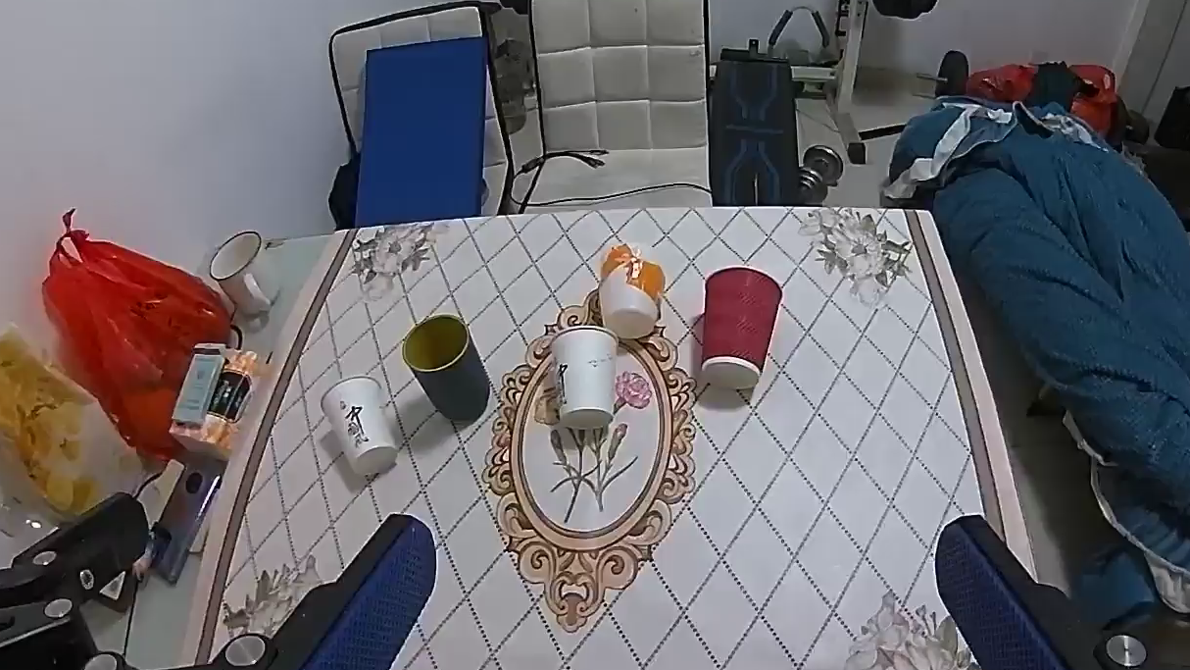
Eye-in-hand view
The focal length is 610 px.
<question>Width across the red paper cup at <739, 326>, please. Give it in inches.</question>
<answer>3.1 in</answer>
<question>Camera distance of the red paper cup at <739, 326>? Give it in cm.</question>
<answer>62.8 cm</answer>
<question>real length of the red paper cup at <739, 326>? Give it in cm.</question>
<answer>13.5 cm</answer>
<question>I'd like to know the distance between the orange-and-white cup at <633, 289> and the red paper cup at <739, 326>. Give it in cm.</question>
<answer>12.3 cm</answer>
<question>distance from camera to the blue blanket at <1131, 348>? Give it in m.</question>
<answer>1.058 m</answer>
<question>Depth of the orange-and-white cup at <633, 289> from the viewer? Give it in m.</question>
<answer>0.658 m</answer>
